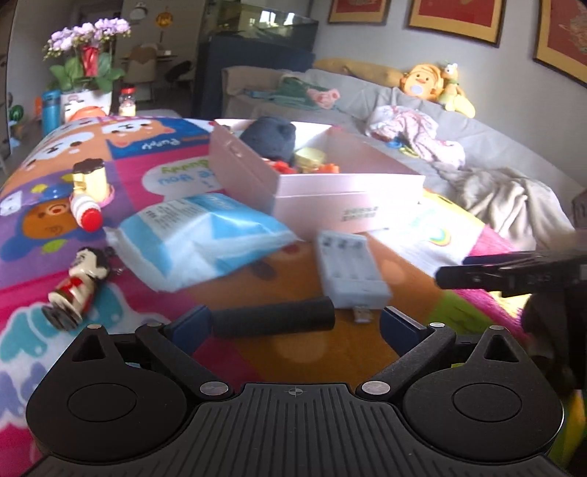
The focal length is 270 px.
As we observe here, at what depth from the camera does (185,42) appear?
3.38 m

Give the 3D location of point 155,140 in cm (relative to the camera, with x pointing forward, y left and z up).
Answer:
(38.7, 22.6, 16.7)

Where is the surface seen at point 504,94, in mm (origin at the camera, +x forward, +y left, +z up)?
(940, -1094, 762)

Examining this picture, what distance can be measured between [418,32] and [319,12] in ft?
3.82

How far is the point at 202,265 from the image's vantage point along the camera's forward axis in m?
0.17

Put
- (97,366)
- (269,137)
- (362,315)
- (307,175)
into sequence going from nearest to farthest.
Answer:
(97,366) < (362,315) < (307,175) < (269,137)

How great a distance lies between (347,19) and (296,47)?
1.842ft

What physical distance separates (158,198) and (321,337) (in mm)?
220

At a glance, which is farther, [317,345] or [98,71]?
[98,71]

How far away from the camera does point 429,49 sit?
49.49 inches

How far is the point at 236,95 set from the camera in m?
1.70

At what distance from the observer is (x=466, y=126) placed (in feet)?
3.47

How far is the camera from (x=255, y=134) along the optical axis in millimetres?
312

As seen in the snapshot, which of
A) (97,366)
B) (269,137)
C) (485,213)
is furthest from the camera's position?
(485,213)

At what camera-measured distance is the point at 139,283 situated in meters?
0.17

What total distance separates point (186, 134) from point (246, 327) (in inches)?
16.01

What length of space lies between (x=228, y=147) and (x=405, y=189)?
0.20m

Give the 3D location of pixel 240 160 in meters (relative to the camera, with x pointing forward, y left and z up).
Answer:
(0.256, 0.052, 0.080)

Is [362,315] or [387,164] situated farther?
[387,164]

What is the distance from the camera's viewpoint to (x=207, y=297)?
18.0 cm

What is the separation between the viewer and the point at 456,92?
114.1cm

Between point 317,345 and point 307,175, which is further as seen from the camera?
point 307,175

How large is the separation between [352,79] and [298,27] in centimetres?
105.3
